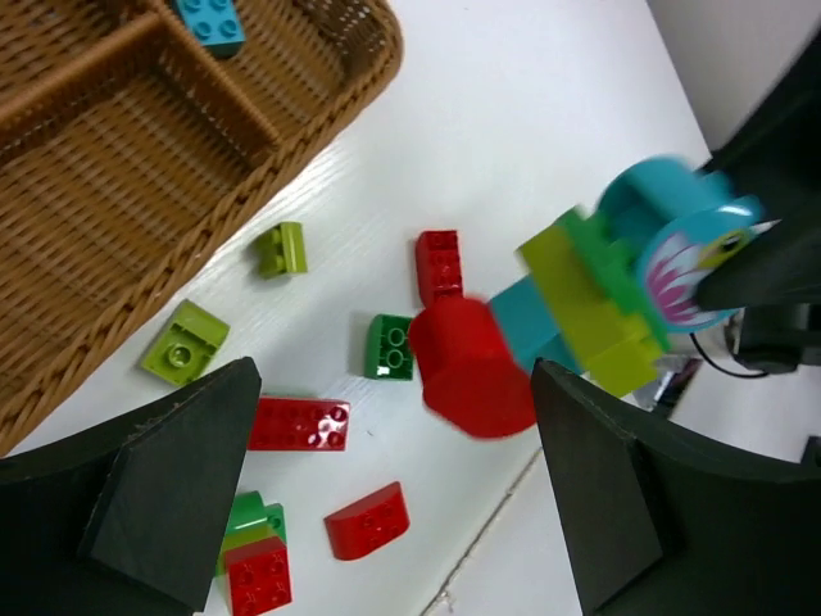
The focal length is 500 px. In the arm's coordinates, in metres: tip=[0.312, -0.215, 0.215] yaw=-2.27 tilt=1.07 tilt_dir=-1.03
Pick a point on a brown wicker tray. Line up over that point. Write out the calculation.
Brown wicker tray: pixel (144, 146)
Spot straight below the gripper: (240, 366)
Offset right in the picture ≈ -0.062 m
Offset up in the picture ≈ 0.132 m
Picture right, in the arm's axes = (cos(yaw), sin(yaw)) = (cos(-2.27), sin(-2.27)) = (-0.644, -0.765)
Picture up, in the arm's axes = (-sin(yaw), cos(yaw)) = (0.765, -0.644)
Move = offset right · picture right + offset up · picture up = -0.062 · (-0.644, -0.765) + 0.132 · (0.765, -0.644) = (0.141, -0.038) m
New position = tip + move = (0.312, -0.215) + (0.141, -0.038) = (0.453, -0.253) m
Length of the move = √(0.141² + (-0.038)²) = 0.146 m
Lined up before moving (within 0.02 m)? 0.146 ≥ 0.02, so no
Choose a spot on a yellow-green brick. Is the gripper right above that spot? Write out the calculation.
Yellow-green brick: pixel (613, 345)
Spot straight below the gripper: (240, 366)
Offset right in the picture ≈ 0.064 m
Offset up in the picture ≈ 0.007 m
Picture right, in the arm's axes = (cos(yaw), sin(yaw)) = (cos(-2.27), sin(-2.27)) = (-0.644, -0.765)
Picture up, in the arm's axes = (-sin(yaw), cos(yaw)) = (0.765, -0.644)
Move = offset right · picture right + offset up · picture up = 0.064 · (-0.644, -0.765) + 0.007 · (0.765, -0.644) = (-0.036, -0.053) m
New position = tip + move = (0.312, -0.215) + (-0.036, -0.053) = (0.276, -0.268) m
Length of the move = √((-0.036)² + (-0.053)²) = 0.064 m
Lined up (within 0.02 m)? 0.064 ≥ 0.02, so no
